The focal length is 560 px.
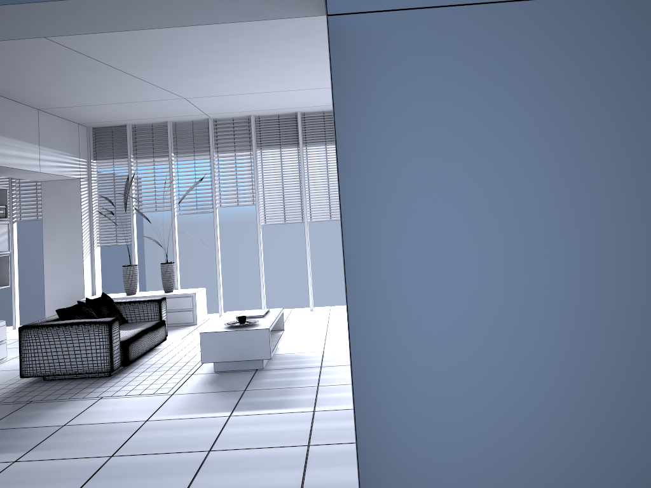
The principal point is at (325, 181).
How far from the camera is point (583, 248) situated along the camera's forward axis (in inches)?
90.6

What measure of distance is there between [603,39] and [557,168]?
0.58m

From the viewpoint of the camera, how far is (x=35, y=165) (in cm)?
721

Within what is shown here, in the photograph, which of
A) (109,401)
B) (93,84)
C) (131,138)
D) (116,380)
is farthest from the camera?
(131,138)

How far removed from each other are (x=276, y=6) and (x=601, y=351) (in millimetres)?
1922

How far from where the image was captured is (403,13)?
239 centimetres

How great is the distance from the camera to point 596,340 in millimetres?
2273

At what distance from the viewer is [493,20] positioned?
2376mm

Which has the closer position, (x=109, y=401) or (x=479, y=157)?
(x=479, y=157)

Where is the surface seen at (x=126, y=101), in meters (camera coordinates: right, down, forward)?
(-2.59, -1.04, 7.28)

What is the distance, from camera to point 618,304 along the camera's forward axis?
2.28 m

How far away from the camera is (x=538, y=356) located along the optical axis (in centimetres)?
228

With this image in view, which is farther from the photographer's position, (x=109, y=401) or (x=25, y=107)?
(x=25, y=107)

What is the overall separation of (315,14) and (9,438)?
3582 mm

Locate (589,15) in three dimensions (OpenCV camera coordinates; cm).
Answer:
(111, -70, 236)

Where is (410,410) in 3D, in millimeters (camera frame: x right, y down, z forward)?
(346, 931, 2281)

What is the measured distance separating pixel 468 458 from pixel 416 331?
0.54 m

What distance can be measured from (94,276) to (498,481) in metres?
7.62

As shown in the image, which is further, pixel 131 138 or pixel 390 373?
pixel 131 138

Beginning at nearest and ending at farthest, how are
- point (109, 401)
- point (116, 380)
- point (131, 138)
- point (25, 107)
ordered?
point (109, 401) < point (116, 380) < point (25, 107) < point (131, 138)

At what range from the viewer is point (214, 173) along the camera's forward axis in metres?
8.63

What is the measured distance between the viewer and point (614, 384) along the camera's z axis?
2261 millimetres

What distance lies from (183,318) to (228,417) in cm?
415
